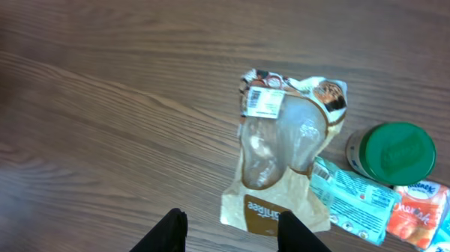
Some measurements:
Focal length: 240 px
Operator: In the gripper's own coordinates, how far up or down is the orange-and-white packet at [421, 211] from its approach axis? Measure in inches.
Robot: 5.0 in down
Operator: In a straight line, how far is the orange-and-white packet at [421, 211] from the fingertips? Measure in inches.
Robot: 11.2 in
